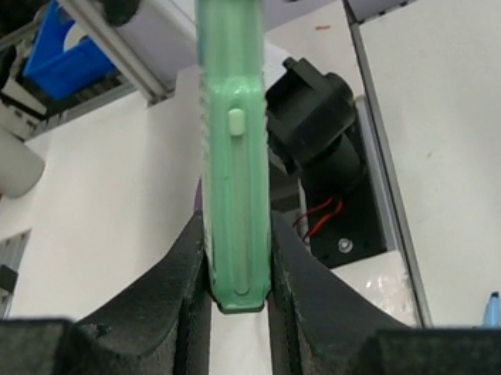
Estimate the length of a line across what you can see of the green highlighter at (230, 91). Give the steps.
Physical span ≈ 1.2 cm
Edges: (202, 92), (263, 90)
Span in the image = √((263 - 202)² + (92 - 90)²) = 61 px
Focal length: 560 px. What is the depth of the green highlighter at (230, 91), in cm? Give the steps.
Depth = focal length · physical span / span in the image = 560 · 1.2 / 61 = 11.0 cm
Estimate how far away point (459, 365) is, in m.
0.032
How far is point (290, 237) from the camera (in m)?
0.115
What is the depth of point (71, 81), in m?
1.092
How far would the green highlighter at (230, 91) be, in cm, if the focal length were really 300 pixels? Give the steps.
Depth = focal length · physical span / span in the image = 300 · 1.2 / 61 = 5.9 cm
